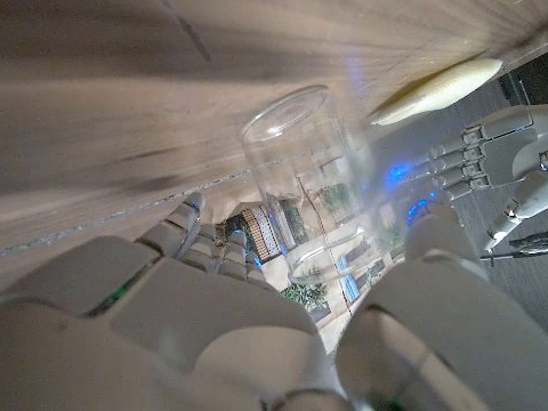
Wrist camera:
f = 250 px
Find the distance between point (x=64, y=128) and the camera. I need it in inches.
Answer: Approx. 3.0 in
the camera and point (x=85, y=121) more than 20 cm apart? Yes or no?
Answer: No
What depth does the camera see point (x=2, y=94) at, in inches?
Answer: Approx. 2.1 in
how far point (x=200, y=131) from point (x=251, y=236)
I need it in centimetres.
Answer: Approx. 47.4 cm
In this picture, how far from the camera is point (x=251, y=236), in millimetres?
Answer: Approx. 590 mm
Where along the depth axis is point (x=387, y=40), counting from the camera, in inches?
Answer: Approx. 5.2 in
